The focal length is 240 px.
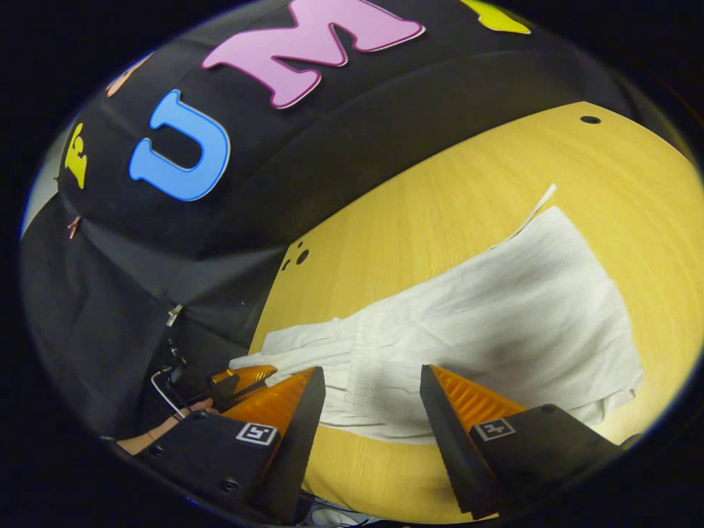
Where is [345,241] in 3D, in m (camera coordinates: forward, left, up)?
(0.514, 0.013, 0.056)

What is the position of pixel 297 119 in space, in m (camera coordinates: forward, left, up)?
(0.390, 0.115, 0.337)

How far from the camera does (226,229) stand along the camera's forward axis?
1.986ft

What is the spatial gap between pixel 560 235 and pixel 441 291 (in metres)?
0.155

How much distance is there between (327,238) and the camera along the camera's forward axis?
1.920 ft

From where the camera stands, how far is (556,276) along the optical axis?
0.158 m

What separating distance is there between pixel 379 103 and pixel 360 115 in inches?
1.99

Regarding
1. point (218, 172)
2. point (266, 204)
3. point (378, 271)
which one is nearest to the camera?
point (378, 271)

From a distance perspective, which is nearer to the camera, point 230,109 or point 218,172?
point 230,109

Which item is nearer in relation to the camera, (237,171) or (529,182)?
(529,182)

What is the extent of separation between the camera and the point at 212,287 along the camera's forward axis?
2.511 ft

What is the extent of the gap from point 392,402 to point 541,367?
148 mm

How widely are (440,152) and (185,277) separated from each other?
0.908m

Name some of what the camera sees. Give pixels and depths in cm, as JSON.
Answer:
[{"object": "trousers", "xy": [479, 322], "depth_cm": 19.1}]

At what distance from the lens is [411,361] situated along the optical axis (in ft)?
0.709

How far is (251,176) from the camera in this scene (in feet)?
1.613

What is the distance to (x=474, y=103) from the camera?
0.348 meters

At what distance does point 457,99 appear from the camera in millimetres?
347
